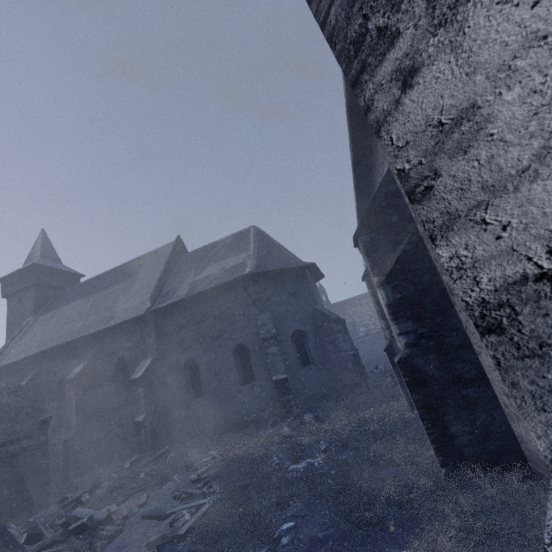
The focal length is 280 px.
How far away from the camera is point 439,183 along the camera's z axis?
90cm

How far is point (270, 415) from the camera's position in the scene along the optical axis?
41.1 feet

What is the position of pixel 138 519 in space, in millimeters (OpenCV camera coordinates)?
(-3600, 6376, 7223)

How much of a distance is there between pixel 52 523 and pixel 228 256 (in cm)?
1250

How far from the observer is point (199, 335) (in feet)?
47.2

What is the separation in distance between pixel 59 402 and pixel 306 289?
15.8 metres

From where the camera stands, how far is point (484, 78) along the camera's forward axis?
2.44 ft

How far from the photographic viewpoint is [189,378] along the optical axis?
14312 mm

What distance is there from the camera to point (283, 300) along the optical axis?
14375 mm

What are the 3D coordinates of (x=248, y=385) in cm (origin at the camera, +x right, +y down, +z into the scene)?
(-131, 526, 1330)

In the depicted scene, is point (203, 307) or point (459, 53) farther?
point (203, 307)

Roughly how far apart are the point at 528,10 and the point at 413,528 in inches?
231

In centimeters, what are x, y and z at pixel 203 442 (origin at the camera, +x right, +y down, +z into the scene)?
(-334, 773, 1278)

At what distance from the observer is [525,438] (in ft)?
13.1

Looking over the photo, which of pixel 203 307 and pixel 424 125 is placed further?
pixel 203 307

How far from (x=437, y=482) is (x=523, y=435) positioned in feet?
4.80

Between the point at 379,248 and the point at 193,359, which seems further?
the point at 193,359

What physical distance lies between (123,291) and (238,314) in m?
9.18

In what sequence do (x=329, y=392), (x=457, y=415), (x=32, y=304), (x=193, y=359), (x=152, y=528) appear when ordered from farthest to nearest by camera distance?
(x=32, y=304)
(x=193, y=359)
(x=329, y=392)
(x=152, y=528)
(x=457, y=415)

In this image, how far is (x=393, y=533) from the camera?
13.8ft

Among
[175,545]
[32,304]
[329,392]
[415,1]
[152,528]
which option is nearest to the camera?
[415,1]

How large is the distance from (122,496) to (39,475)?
3.63 meters

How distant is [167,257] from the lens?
18.8m
